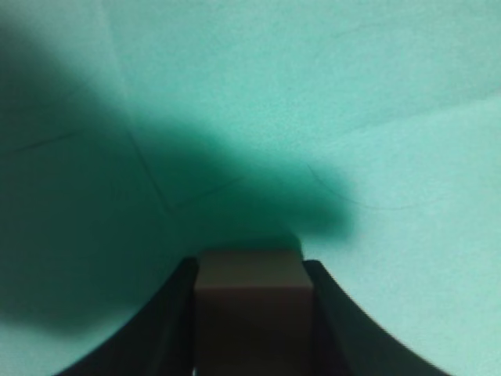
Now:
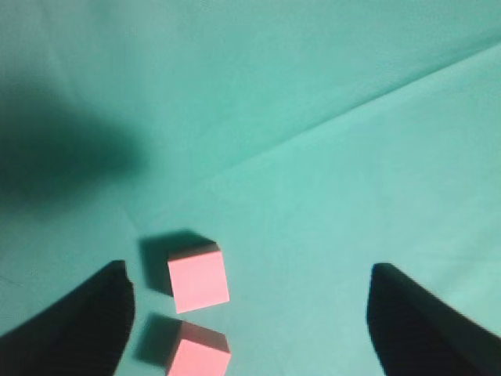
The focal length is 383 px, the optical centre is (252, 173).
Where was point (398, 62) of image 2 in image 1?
out of view
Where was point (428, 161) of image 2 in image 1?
out of view
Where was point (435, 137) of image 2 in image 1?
out of view
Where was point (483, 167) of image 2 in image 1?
out of view
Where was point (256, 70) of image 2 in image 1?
out of view
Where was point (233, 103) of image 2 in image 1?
[393, 0]
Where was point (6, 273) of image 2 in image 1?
out of view
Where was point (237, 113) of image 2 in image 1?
[396, 23]
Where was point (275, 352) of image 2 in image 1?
out of view
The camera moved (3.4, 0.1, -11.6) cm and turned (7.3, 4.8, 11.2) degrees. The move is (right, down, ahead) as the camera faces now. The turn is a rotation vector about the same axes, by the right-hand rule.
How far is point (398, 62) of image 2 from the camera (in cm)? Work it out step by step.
Match in image 1: out of view, so can't triangulate
Depth by eye: about 26.3 cm
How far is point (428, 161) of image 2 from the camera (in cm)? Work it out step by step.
Match in image 1: out of view, so can't triangulate
Depth by eye: about 27.5 cm
